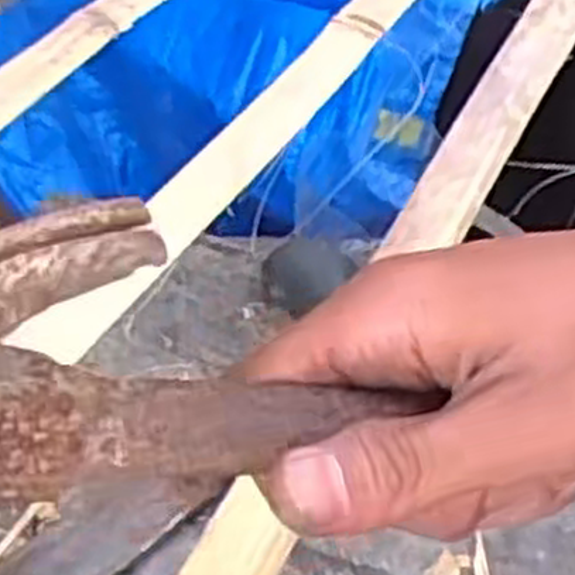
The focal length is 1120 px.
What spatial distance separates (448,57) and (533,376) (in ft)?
1.42

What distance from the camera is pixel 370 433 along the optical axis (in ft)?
0.82

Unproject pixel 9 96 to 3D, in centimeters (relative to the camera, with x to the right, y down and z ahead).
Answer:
(-12.7, -8.7, 50.9)

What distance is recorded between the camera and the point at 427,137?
65.5 centimetres

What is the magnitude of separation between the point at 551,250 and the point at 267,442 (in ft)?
0.28

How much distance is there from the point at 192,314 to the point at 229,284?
0.086ft

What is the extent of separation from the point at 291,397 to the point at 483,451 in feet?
0.15

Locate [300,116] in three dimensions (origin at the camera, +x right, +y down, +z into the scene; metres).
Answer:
(0.006, -0.078, 0.503)

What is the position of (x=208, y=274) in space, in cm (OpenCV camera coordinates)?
(-3.9, -0.7, 55.7)

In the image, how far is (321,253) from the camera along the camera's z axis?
528 mm

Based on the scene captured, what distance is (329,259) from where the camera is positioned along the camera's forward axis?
529 mm

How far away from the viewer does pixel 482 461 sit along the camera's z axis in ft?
0.81

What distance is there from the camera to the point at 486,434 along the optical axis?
0.25 meters

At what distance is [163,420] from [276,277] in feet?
0.98

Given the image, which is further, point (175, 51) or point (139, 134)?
point (139, 134)

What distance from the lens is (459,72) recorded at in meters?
0.66

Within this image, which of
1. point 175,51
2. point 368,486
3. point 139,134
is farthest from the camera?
point 139,134

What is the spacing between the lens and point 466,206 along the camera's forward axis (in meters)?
0.46

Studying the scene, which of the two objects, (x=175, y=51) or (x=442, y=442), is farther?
(x=175, y=51)

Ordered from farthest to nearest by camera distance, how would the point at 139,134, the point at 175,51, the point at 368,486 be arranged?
the point at 139,134, the point at 175,51, the point at 368,486

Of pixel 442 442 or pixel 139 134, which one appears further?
pixel 139 134

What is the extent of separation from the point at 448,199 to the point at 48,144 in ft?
1.56

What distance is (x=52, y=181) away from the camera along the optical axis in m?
0.89
